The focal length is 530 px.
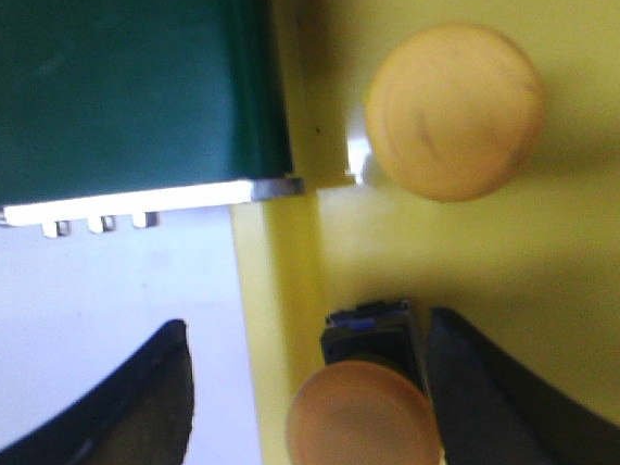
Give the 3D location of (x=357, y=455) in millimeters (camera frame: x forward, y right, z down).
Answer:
(137, 12, 55)

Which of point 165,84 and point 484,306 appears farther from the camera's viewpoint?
point 484,306

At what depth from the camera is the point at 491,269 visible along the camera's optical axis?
0.198 metres

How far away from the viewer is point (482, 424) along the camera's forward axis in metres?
0.087

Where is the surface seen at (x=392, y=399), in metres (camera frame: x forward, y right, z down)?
(0.134, 0.020, 0.041)

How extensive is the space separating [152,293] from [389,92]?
5.65 inches

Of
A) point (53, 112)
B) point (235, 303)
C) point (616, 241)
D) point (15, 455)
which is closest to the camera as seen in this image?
point (15, 455)

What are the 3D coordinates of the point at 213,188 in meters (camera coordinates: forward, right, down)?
(0.142, -0.026, -0.012)

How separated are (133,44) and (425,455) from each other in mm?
129

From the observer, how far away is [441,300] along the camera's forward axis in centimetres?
20.2

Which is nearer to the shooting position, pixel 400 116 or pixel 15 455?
pixel 15 455

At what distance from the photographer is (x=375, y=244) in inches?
8.06

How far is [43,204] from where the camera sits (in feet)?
0.496

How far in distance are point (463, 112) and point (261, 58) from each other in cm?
5.4

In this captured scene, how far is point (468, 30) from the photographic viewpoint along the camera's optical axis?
4.84 inches

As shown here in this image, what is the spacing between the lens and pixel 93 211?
0.150 m

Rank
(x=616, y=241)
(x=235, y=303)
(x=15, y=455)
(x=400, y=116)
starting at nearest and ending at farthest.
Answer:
1. (x=15, y=455)
2. (x=400, y=116)
3. (x=616, y=241)
4. (x=235, y=303)

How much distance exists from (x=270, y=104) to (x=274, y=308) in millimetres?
73

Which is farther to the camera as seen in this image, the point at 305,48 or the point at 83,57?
the point at 305,48

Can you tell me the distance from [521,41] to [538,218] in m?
0.062

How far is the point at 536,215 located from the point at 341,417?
10.6 cm

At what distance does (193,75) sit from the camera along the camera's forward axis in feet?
0.456

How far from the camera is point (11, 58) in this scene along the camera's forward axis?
0.483 ft
